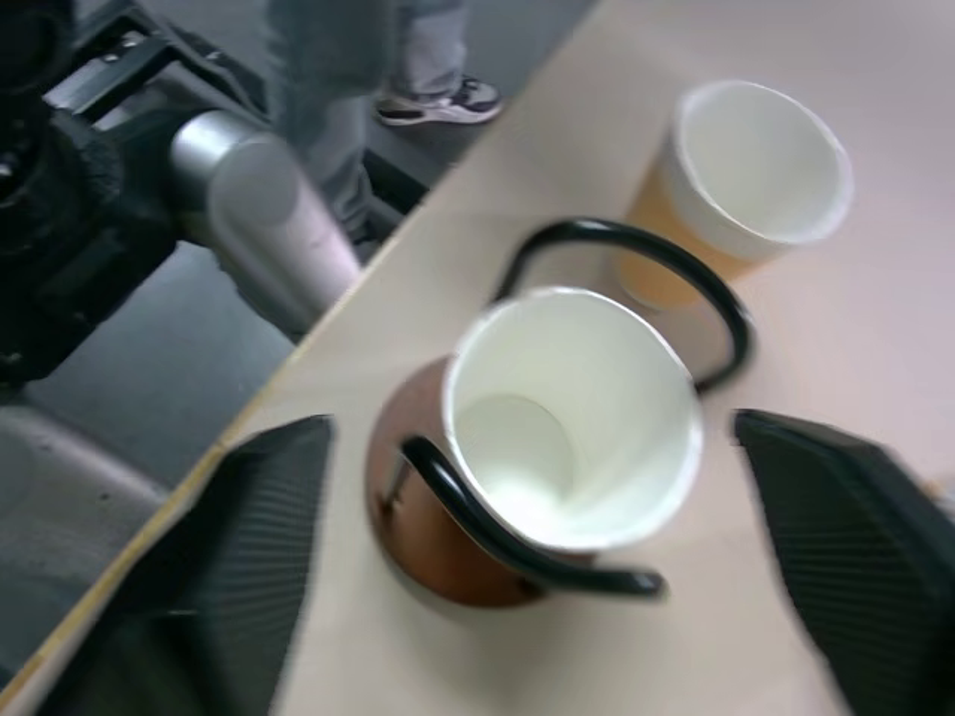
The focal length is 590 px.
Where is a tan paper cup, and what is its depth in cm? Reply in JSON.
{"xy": [748, 182], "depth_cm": 25.4}
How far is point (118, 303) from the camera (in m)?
0.356
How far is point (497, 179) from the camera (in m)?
0.295
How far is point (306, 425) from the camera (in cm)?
9.6
